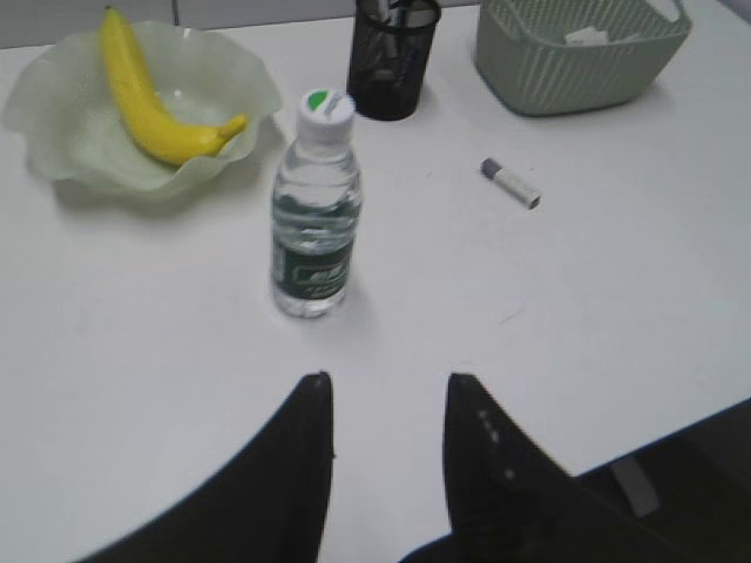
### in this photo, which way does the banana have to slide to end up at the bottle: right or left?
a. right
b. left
a.

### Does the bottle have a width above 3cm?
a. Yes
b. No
a.

